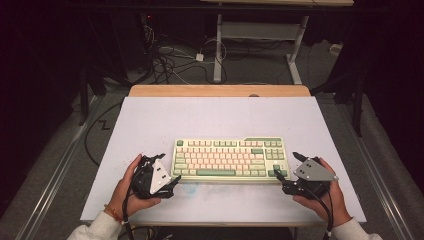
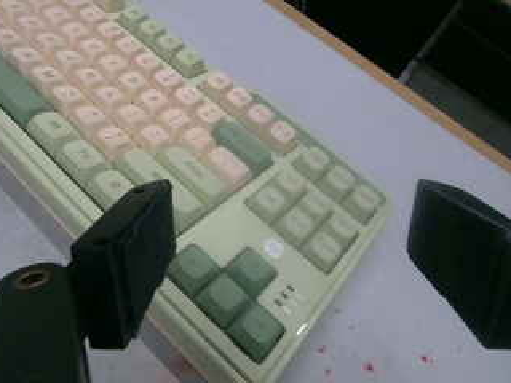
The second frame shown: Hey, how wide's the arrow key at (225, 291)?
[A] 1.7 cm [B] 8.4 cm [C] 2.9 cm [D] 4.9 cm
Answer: [A]
